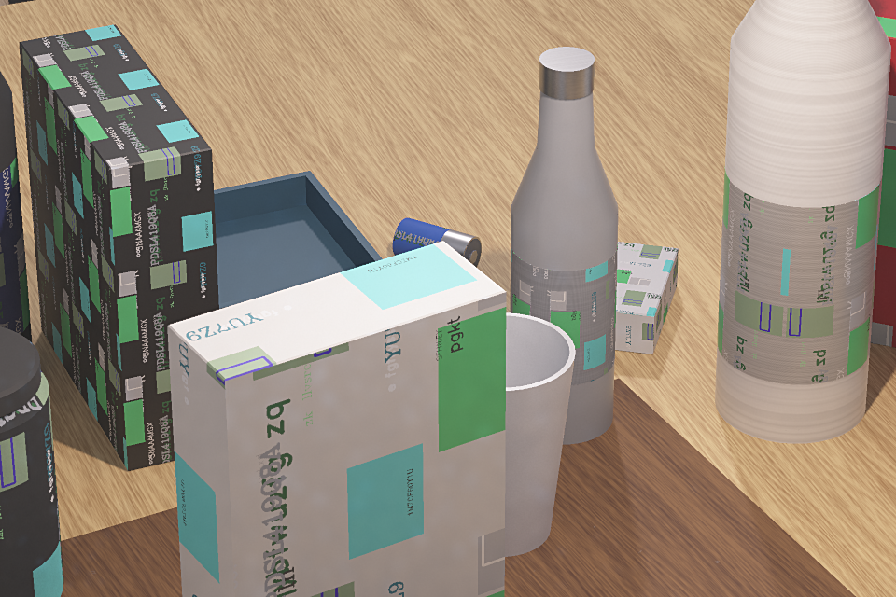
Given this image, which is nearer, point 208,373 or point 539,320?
point 208,373

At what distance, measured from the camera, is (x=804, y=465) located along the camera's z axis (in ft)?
6.161

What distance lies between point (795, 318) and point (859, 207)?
7.4 cm

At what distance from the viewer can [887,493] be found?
1.852 m

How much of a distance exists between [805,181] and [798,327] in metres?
0.094

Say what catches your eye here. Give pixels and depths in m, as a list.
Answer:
- box [116, 228]: 1.794 m

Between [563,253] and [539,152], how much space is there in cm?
5.7

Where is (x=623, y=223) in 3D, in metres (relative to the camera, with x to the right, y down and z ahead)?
(0.113, -0.048, 2.118)

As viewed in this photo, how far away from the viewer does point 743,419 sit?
6.241 feet

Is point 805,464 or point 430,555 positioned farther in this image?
point 805,464

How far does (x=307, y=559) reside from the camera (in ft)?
5.283

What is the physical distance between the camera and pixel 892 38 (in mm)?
1886

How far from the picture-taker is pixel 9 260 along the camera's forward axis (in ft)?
6.224

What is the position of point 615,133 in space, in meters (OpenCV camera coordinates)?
(0.113, -0.111, 2.224)

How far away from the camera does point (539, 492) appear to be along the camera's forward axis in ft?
5.838

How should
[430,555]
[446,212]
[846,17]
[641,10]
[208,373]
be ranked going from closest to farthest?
[208,373] < [430,555] < [846,17] < [446,212] < [641,10]

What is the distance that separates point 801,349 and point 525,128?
42.1 cm

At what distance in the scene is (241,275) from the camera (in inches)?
81.00
